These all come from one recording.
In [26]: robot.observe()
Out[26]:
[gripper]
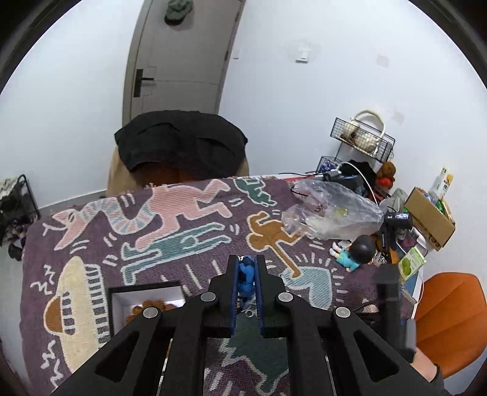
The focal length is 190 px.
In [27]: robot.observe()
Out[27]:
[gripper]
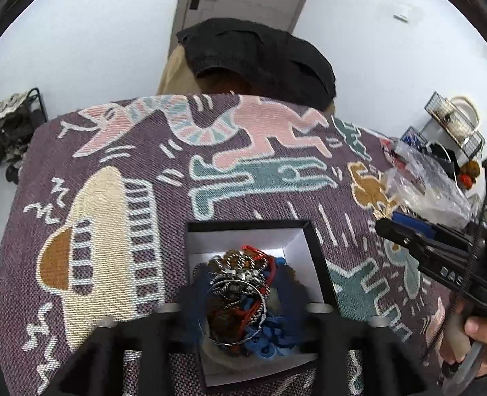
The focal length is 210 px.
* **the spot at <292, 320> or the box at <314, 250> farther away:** The box at <314, 250>
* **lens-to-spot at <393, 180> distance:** 31.7 centimetres
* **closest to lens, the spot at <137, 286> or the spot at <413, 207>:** The spot at <137, 286>
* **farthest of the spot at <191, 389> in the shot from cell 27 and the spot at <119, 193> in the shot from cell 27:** The spot at <119, 193> in the shot from cell 27
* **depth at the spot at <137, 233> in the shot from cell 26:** 32.7 centimetres
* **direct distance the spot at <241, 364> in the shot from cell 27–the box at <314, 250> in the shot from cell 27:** 10.7 centimetres
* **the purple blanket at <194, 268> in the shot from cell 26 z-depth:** 30.4 centimetres
